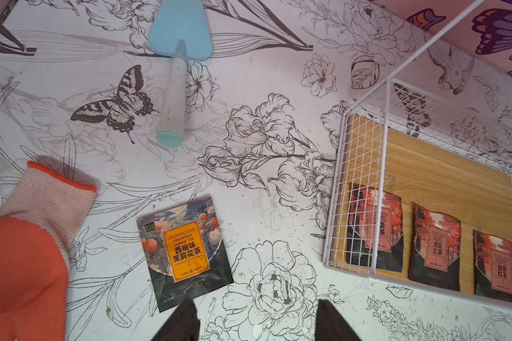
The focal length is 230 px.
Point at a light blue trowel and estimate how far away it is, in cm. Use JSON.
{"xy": [179, 36], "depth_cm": 27.6}
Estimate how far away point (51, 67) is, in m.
0.247
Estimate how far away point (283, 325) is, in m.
0.252
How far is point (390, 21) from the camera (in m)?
0.380
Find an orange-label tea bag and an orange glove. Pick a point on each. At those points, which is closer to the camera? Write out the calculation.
Orange-label tea bag: at (183, 242), depth: about 24.0 cm
Orange glove: at (7, 261), depth: about 20.1 cm
Depths: 20.1 < 24.0
Closer: orange glove
